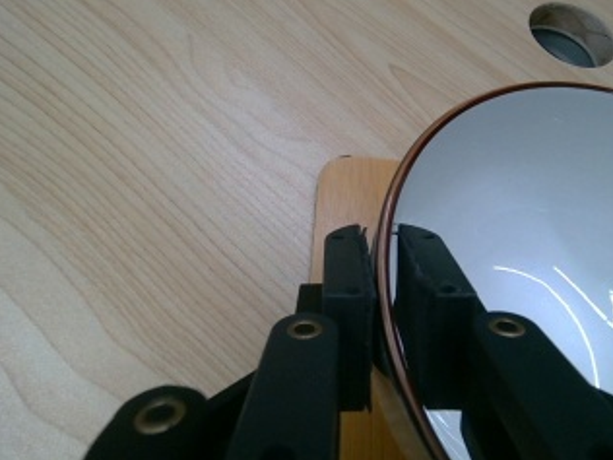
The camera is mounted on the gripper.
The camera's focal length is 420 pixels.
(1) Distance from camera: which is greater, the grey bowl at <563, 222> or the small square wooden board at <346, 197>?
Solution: The small square wooden board is further.
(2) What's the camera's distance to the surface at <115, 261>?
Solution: 5.9 inches or so.
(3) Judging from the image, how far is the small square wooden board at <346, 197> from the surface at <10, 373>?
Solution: roughly 4.8 inches
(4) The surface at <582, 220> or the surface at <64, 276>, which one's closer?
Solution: That would be the surface at <582, 220>.
